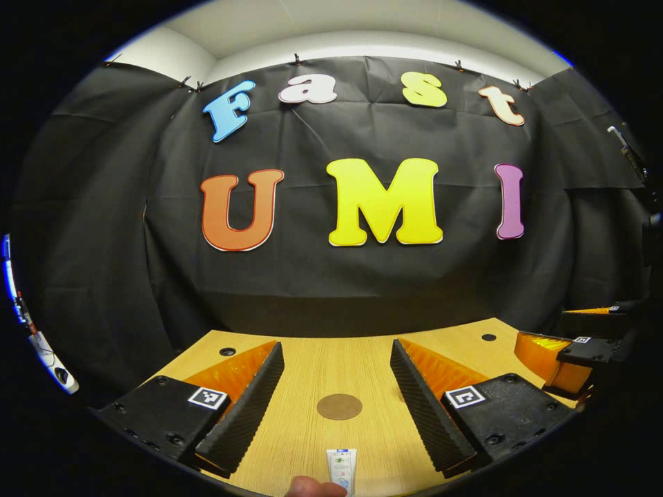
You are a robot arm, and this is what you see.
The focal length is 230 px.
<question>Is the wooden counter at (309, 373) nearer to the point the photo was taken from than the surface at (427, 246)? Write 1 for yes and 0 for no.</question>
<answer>1</answer>
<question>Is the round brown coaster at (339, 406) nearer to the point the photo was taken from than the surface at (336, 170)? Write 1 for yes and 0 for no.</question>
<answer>1</answer>
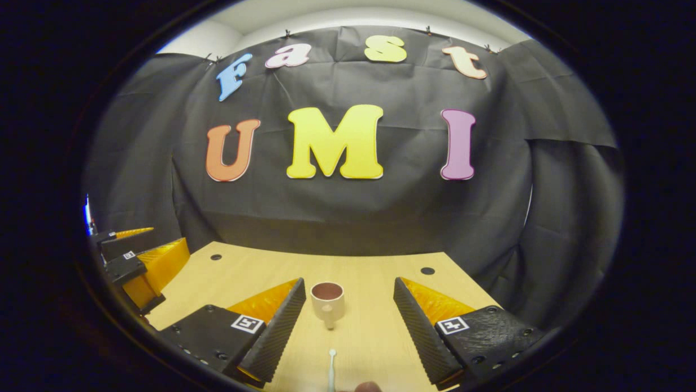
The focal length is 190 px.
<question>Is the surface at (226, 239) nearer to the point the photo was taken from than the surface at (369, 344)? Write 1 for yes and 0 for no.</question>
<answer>0</answer>
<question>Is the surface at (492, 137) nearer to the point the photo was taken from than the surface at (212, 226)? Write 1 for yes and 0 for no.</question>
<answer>1</answer>
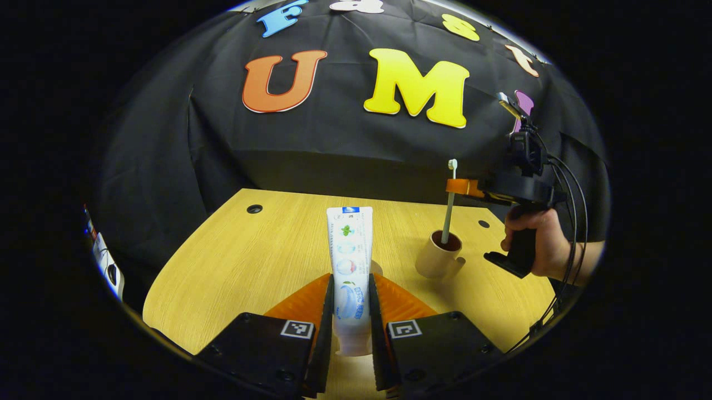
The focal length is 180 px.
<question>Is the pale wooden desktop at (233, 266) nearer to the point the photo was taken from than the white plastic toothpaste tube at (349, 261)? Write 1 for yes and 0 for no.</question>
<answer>0</answer>
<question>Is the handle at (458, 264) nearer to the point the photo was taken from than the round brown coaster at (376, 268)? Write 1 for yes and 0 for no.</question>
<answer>1</answer>
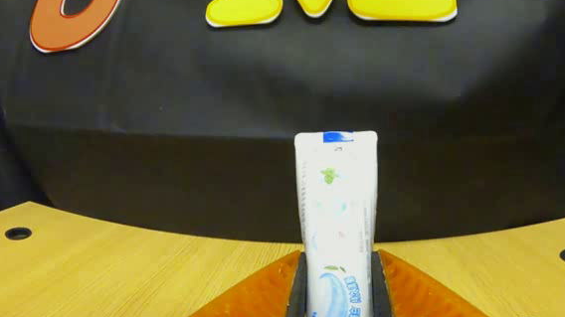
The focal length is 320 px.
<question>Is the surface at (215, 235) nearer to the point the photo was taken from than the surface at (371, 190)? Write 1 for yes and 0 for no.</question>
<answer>0</answer>
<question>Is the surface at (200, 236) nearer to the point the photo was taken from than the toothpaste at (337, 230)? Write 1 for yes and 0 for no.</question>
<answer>0</answer>
